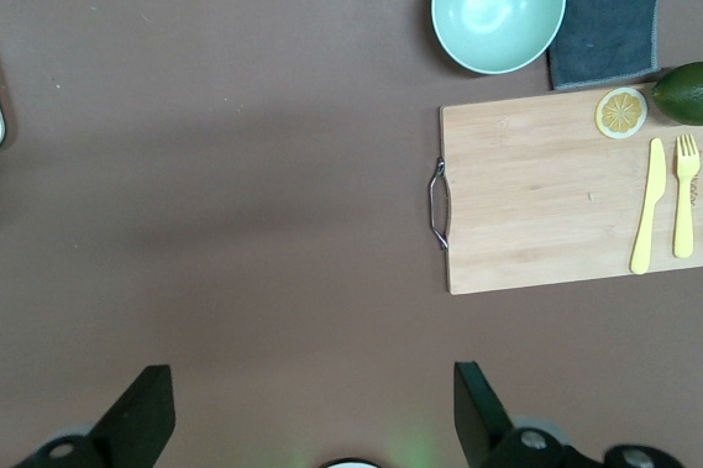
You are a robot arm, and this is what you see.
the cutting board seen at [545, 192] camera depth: 0.567 metres
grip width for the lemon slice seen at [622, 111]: 0.058 metres
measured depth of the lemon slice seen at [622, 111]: 0.540 metres
